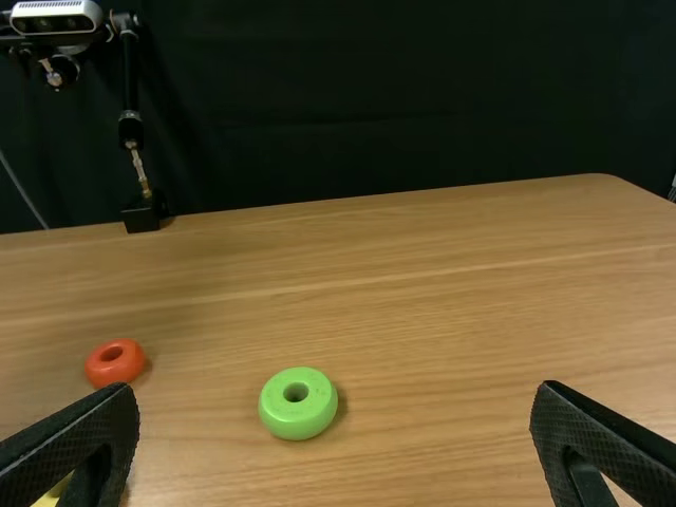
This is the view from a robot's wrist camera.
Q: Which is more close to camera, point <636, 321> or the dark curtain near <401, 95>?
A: That's point <636, 321>.
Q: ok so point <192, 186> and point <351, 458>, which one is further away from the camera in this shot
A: Point <192, 186>, it's more distant.
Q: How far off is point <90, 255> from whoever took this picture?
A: Close to 526 millimeters.
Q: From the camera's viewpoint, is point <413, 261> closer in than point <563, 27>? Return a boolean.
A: true
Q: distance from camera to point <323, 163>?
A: I'd estimate 716 millimeters.
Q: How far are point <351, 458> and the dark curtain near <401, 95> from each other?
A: Estimated: 577 millimeters.
